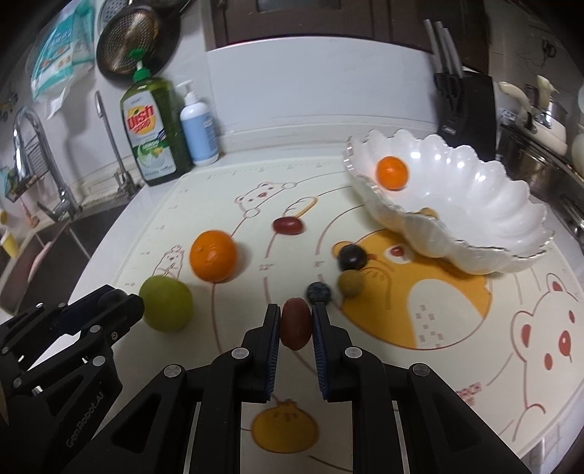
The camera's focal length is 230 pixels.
If pixel size alone were used to judge real size, would that method overestimate or underestimate the blueberry @ [318, 291] relative to the red grape @ [295, 322]? Answer: Underestimate
Under the convention that brightness falls off with distance from the lens in a depth image, which object shows up more dimly, the red grape @ [295, 322] or the dark grape @ [351, 256]? Answer: The dark grape
Suppose the white scalloped bowl @ [484, 203] gets flicked horizontally so it leaves the picture as soon as possible. Does it go left or right? Answer: Right
